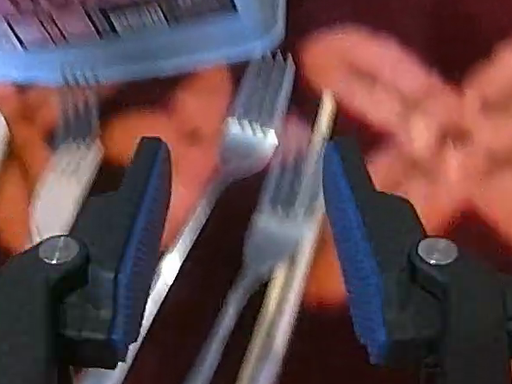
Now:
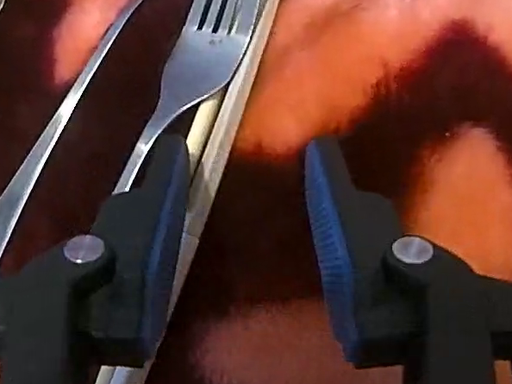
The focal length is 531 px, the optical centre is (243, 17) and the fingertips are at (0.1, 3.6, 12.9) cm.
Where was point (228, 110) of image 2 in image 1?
[297, 277]
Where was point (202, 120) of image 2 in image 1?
[277, 284]
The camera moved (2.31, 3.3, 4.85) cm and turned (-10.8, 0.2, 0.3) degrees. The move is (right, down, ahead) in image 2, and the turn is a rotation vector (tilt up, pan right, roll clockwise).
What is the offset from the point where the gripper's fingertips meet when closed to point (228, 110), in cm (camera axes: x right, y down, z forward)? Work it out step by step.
Match in image 1: (297, 277)
Lens distortion: too large to triangulate
Depth ≈ 13.3 cm
Right of the camera = (x − centre x) × depth / focal length = (228 − 243) × 13.3 / 531 = -0.4 cm
Down from the camera = (y − centre y) × depth / focal length = (110 − 17) × 13.3 / 531 = 2.3 cm
From the fingertips = (right, down, depth) − fingertips = (-0.4, 2.3, 13.3) − (0.1, 3.6, 12.9) = (-0.5, -1.3, 0.4) cm
Between the fingers? maybe
